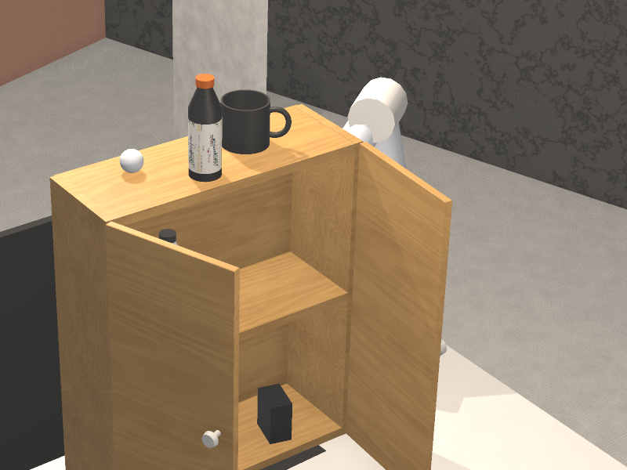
The distance from the camera to the point at (352, 9) is 615 centimeters.
The segment joining the bottle at (204, 131) and the mug at (248, 121) has a length of 13 centimeters.
From the viewpoint of this photo, the bottle at (204, 131) is 274 centimeters away.
Along the camera's viewing axis, the box at (274, 413) is 314 centimeters out.
